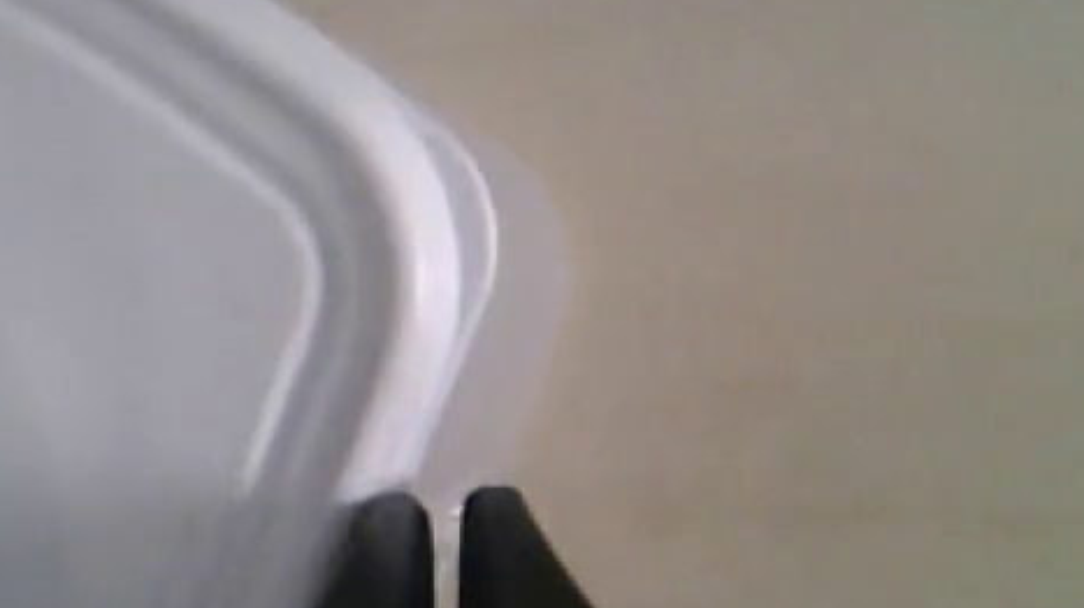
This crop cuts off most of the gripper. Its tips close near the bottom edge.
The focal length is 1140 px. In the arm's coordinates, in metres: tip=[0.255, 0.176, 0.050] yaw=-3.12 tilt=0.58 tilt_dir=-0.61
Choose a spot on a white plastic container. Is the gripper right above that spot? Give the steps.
White plastic container: pixel (98, 284)
Spot straight below the gripper: (628, 488)
Gap right in the image: about -0.089 m
Gap up in the image: about 0.029 m
Image right, in the arm's axes = (cos(yaw), sin(yaw)) = (cos(-3.12), sin(-3.12)) = (-1.000, -0.022)
Image up, in the arm's axes = (-sin(yaw), cos(yaw)) = (0.022, -1.000)
Move = gap right * image right + gap up * image up = -0.089 * (-1.000, -0.022) + 0.029 * (0.022, -1.000) = (0.090, -0.027) m
New position = tip + move = (0.255, 0.176) + (0.090, -0.027) = (0.345, 0.149) m
Distance to move = sqrt(0.090^2 + (-0.027)^2) = 0.094 m
Lined up (within 0.02 m)? 0.094 >= 0.02, so no
